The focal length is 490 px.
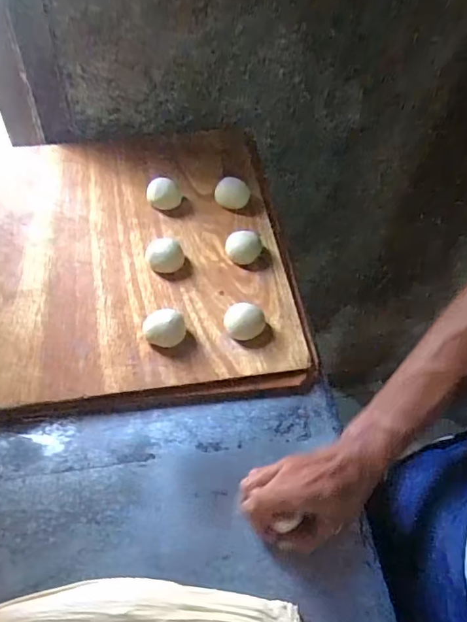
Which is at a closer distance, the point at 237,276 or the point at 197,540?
the point at 197,540

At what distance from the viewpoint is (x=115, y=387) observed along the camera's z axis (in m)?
0.51

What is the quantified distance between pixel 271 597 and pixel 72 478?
0.732 feet

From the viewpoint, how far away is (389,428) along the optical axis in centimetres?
44.7

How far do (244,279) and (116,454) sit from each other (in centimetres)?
26.1

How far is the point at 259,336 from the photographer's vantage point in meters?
0.56

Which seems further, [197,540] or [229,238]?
[229,238]

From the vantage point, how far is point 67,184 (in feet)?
2.34

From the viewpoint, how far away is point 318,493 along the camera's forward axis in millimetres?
409

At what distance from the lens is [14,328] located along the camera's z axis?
551 mm

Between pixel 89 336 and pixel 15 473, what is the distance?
0.560ft

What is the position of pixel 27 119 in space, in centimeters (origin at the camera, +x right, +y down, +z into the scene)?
(-31.0, -26.6, 77.6)

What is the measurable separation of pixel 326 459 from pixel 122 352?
0.25 m

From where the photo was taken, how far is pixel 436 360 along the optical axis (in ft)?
1.42

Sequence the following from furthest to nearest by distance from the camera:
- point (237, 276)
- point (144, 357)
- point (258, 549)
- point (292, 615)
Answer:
point (237, 276) > point (144, 357) > point (258, 549) > point (292, 615)

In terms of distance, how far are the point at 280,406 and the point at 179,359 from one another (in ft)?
0.41

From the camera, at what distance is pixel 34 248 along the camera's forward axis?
62.8cm

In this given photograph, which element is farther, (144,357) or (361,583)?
(144,357)

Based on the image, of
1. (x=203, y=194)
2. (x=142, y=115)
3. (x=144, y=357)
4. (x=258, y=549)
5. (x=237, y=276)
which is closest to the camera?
(x=258, y=549)

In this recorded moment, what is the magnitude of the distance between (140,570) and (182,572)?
0.04 meters

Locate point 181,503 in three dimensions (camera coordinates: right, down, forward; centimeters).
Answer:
(-5.2, 19.7, 45.4)

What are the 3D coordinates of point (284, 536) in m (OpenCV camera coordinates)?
(0.047, 0.216, 0.425)

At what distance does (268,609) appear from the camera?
1.271 ft
